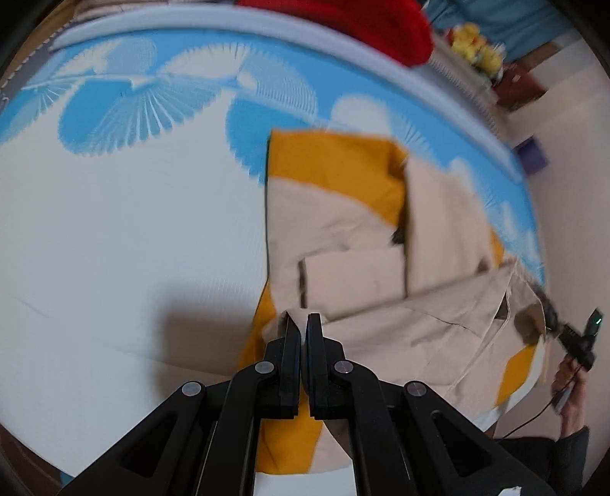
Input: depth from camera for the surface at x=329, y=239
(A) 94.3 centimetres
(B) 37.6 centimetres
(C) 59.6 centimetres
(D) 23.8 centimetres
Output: (D)
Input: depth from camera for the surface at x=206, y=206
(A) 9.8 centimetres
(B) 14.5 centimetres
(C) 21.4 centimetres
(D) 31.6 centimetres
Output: (C)
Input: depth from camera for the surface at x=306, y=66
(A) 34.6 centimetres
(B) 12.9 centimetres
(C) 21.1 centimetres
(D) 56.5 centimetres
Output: (A)
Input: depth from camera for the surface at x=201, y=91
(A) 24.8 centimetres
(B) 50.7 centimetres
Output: (A)
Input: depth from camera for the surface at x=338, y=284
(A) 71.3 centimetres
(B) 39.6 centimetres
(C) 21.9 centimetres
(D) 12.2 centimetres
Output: (C)
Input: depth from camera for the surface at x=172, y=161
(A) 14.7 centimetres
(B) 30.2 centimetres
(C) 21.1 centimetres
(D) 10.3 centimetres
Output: (C)
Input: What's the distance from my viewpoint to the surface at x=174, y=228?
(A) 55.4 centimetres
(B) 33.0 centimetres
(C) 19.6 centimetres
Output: (C)
